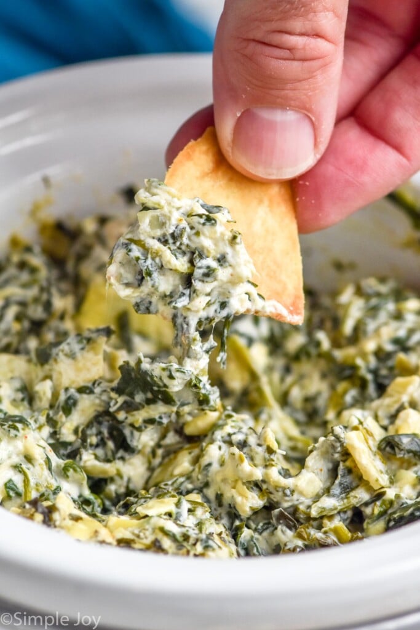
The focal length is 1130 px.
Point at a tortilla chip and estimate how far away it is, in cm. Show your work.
Pixel: (250, 219)
Edges: (193, 140), (303, 318)
Span in the image = sqrt((303 - 193)^2 + (318 - 140)^2) = 209 px
Real span ≈ 4.0 cm
Distance = focal length * real span / span in the image = 1130 * 4.0 / 209 = 21.6 cm
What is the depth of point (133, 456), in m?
0.212
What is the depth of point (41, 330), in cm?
24.9
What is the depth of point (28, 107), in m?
0.263
